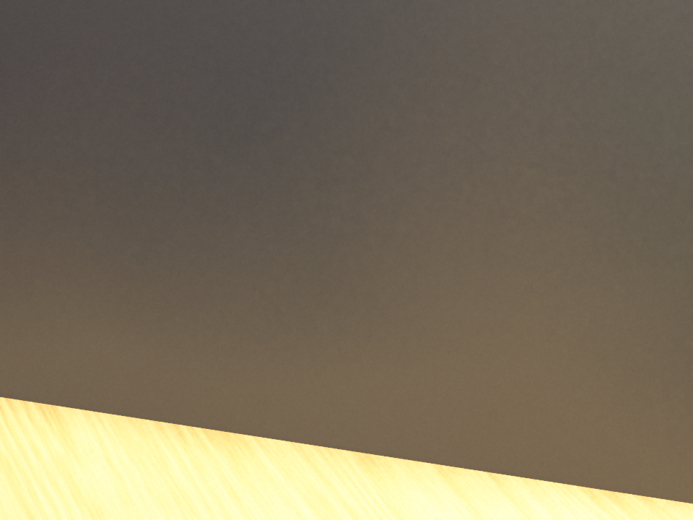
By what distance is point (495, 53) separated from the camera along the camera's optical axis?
0.253 meters

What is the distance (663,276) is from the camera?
11.07 inches

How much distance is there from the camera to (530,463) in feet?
1.098

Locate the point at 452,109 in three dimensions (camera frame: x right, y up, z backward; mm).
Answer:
(28, 40, -264)

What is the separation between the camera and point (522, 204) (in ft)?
0.908

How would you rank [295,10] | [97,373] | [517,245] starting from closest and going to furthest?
[295,10]
[517,245]
[97,373]

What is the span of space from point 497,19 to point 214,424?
0.180 metres

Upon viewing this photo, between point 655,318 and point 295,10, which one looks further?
point 655,318

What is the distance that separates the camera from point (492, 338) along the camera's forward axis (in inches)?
12.08

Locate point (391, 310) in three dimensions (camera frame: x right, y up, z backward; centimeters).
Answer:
(1.4, -1.5, -30.8)

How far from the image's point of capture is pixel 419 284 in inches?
11.83

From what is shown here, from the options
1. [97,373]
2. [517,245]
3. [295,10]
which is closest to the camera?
[295,10]

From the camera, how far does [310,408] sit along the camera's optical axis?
341 mm

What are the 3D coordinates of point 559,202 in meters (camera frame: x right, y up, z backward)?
(0.058, 0.016, -0.274)

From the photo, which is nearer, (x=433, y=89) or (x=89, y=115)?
(x=433, y=89)

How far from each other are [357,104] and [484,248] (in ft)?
0.185

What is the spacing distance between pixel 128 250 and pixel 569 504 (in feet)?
0.543

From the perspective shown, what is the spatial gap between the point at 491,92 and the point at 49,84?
0.125 metres

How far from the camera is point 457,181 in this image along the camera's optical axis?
0.908 feet

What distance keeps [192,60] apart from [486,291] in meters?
0.107

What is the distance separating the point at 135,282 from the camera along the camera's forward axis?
0.323m

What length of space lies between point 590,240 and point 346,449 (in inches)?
4.76
